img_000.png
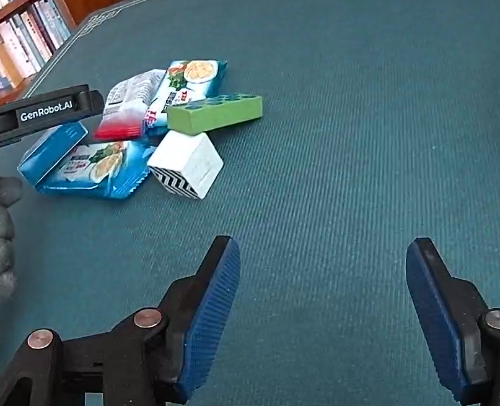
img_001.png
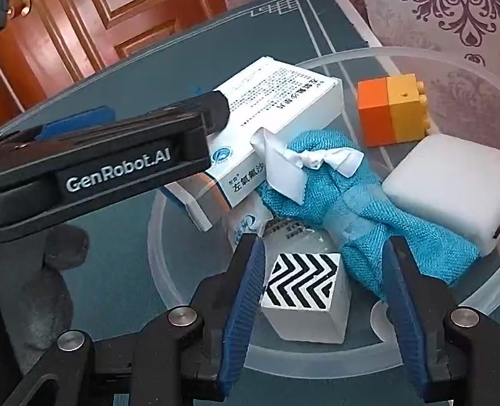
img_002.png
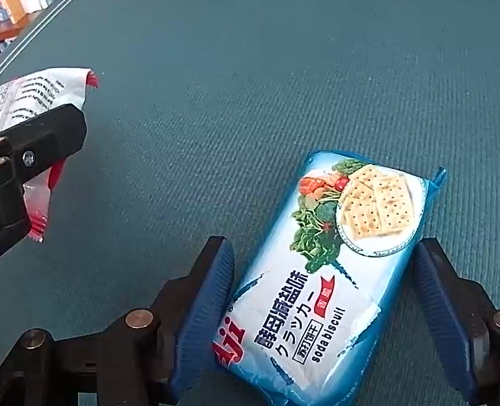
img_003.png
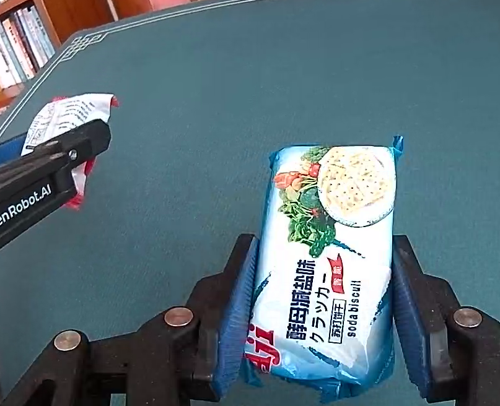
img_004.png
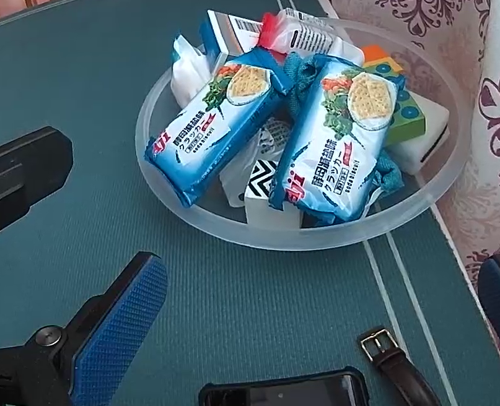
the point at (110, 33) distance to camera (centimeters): 41.8
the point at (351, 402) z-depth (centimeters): 15.2
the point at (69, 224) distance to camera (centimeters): 25.0
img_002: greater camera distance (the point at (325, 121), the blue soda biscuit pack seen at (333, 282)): point at (325, 121)
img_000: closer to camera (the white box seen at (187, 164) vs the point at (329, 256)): point at (329, 256)
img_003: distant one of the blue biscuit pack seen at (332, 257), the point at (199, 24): point at (199, 24)
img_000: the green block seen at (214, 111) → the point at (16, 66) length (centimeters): 119.7
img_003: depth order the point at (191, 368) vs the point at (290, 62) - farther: point at (290, 62)
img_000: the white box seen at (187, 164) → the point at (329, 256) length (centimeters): 9.6
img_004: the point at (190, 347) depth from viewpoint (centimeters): 19.0
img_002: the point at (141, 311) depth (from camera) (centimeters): 8.9
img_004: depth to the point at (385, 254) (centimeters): 20.5
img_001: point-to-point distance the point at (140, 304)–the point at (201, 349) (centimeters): 16.4
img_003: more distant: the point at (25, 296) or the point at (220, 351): point at (25, 296)
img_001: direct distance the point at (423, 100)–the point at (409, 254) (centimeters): 13.6
